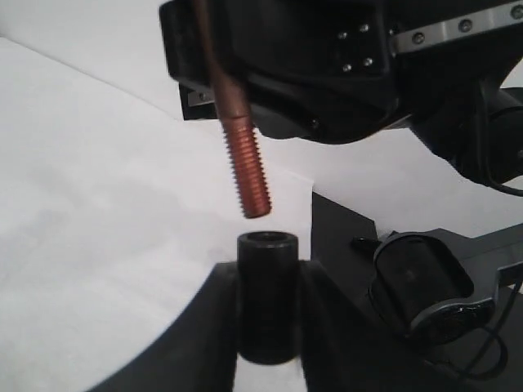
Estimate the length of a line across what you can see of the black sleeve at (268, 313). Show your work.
Physical size ≈ 3.5 cm
Endpoints: (268, 231), (268, 364)
Size in pixels = 364 - 231 = 133 px
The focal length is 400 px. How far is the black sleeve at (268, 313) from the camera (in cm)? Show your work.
Depth = focal length * physical size / size in pixels = 400 * 3.5 / 133 = 10.5 cm
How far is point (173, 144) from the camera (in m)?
0.644
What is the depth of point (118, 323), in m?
0.370
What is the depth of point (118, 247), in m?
0.438
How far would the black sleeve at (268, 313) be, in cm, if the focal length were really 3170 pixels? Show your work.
Depth = focal length * physical size / size in pixels = 3170 * 3.5 / 133 = 83.4 cm
